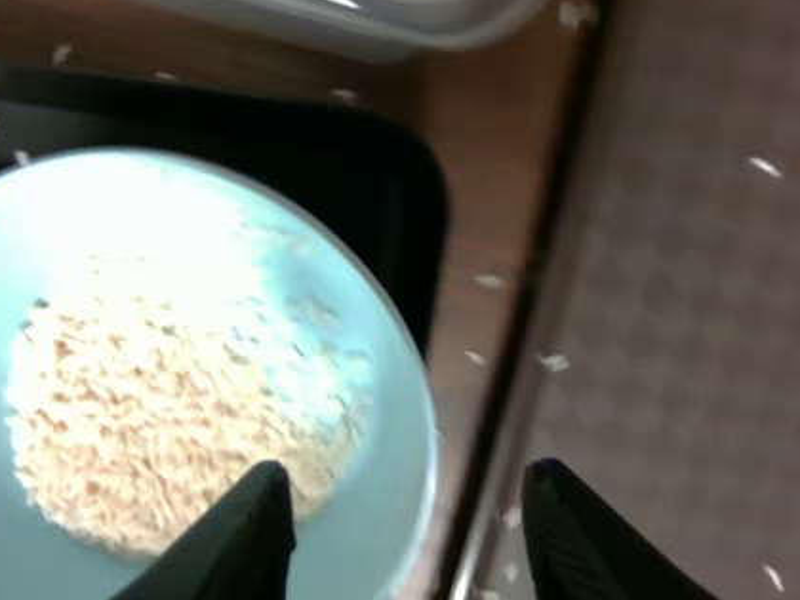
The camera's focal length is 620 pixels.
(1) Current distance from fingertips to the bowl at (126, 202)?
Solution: 0.090 metres
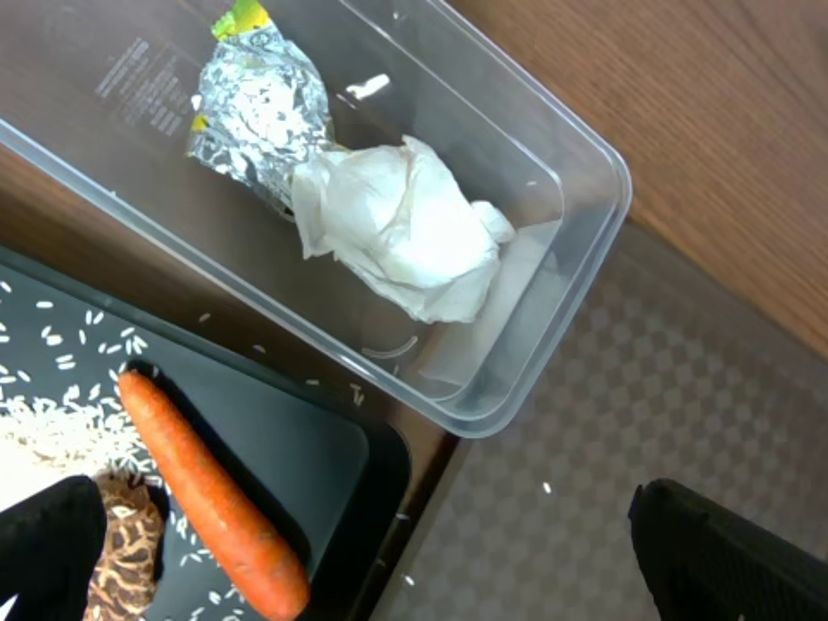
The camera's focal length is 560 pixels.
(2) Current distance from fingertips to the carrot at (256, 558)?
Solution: 0.183 metres
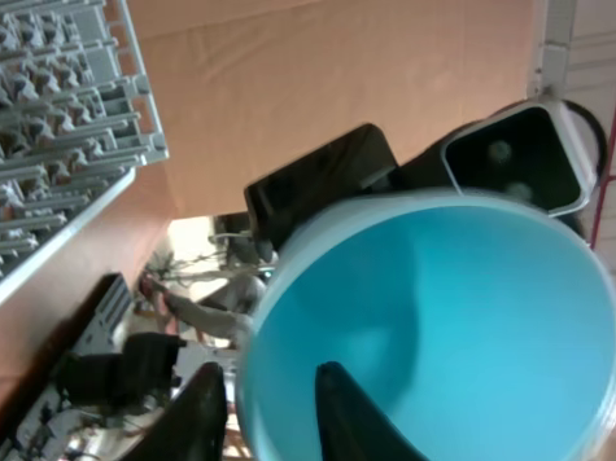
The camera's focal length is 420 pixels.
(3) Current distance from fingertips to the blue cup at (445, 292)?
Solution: 0.064 metres
